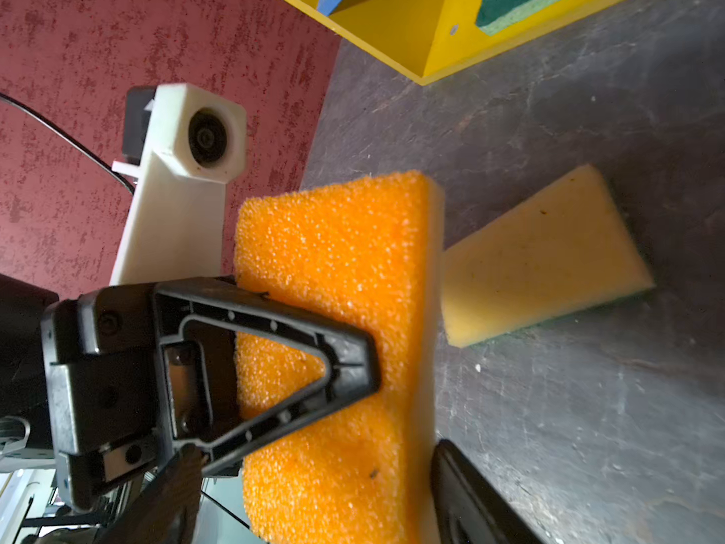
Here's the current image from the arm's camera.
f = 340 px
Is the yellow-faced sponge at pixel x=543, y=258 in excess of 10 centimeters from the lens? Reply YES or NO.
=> YES.
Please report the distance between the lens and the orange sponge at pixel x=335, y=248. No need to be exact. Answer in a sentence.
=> The orange sponge at pixel x=335, y=248 sits about 10 centimeters away.
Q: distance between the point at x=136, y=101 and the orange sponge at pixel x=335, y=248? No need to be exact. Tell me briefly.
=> roughly 11 centimeters
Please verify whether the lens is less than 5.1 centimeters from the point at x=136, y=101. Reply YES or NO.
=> NO.
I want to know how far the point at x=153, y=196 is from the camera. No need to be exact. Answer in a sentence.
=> The camera is 13 centimeters from the point at x=153, y=196.
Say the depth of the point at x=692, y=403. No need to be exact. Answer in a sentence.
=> It's 18 centimeters away.
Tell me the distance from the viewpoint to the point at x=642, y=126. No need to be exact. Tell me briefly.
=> Looks like 22 centimeters.
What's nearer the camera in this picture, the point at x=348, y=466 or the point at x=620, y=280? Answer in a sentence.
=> It looks like the point at x=348, y=466 is nearer.
